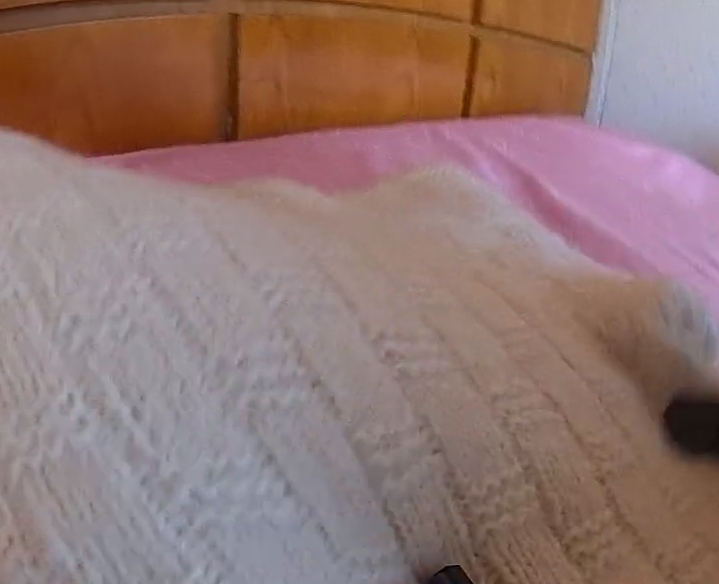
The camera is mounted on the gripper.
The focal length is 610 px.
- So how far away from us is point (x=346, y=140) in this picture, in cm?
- 57.7 centimetres
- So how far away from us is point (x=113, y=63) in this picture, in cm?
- 49.4 centimetres
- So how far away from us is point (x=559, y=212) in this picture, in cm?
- 48.4 centimetres
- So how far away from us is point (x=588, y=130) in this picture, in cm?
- 84.8 centimetres
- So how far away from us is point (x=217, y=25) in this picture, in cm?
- 55.1 centimetres
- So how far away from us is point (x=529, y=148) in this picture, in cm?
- 66.7 centimetres
